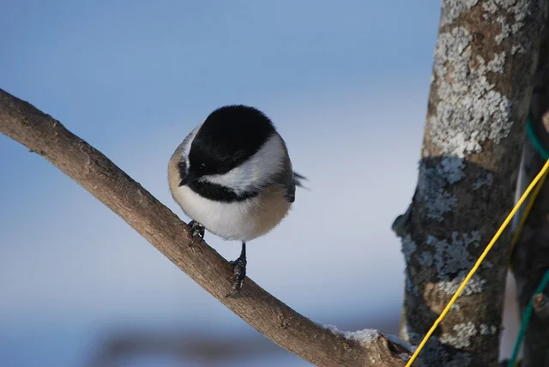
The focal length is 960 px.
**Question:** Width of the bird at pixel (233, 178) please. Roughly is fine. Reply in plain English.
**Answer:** Maybe 68 mm.

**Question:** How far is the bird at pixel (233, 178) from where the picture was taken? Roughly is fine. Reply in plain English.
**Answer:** I'd say 470 mm.

